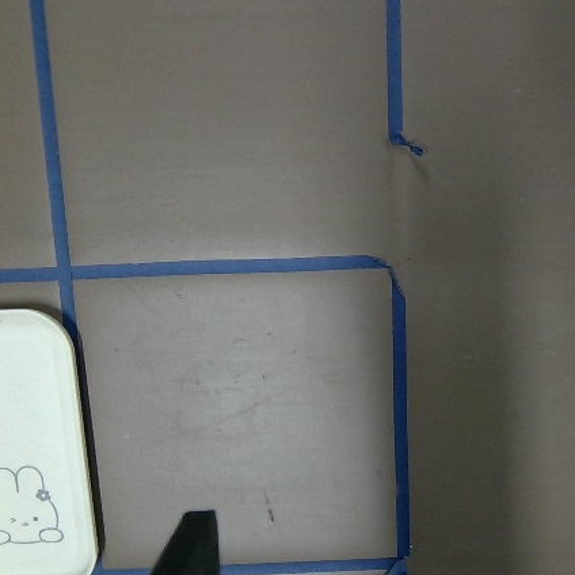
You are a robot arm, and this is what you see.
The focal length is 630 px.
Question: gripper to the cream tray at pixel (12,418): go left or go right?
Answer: left

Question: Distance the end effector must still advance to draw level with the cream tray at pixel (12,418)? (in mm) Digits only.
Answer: 299

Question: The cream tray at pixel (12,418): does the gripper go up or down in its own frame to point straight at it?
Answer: down

